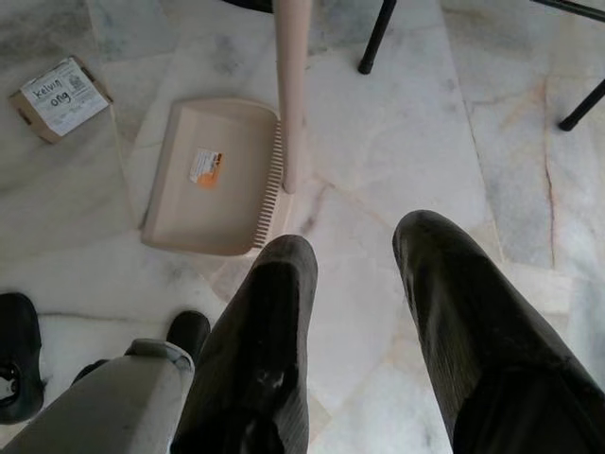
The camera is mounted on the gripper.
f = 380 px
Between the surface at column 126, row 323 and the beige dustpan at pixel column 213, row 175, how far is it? 0.282 meters
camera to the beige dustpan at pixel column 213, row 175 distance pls 0.643 meters
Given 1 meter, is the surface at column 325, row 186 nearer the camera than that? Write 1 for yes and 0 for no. 1
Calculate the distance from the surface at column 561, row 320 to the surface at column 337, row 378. 0.441 meters
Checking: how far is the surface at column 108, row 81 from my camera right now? 0.656 meters
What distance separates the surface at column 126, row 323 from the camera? 0.625 meters
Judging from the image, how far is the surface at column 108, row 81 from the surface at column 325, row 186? 0.419 meters
